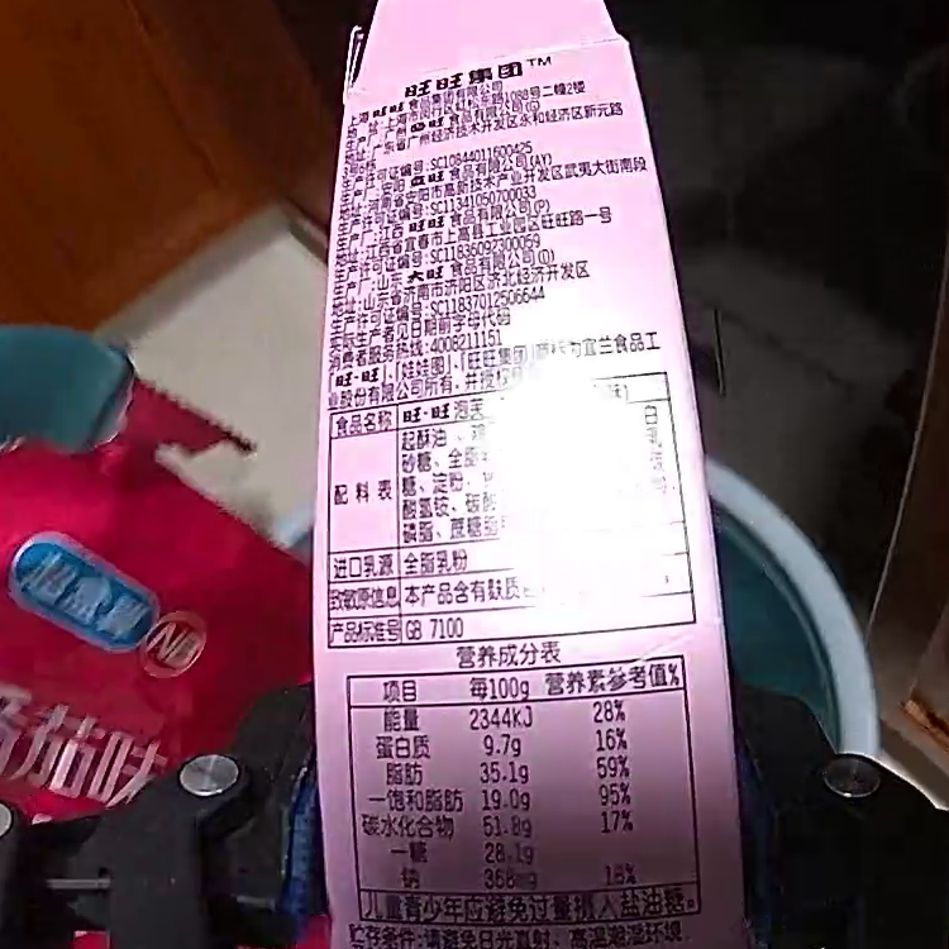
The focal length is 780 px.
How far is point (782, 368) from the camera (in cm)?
35.5
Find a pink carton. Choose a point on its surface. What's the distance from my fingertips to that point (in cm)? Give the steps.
Where the fingertips would meet: at (534, 648), depth ≈ 12.9 cm
Pink carton: at (516, 508), depth ≈ 7.8 cm
Ahead = object depth - fingertip depth = 7.8 - 12.9 = -5.1 cm
Right of the fingertips ≈ -0.2 cm
Down from the fingertips ≈ -2.9 cm
Straight-line distance = √(ahead² + right² + down²) = √((-5.1)² + (-0.2)² + (-2.9)²) = 5.9 cm
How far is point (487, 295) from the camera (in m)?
0.09
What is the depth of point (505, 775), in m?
0.07
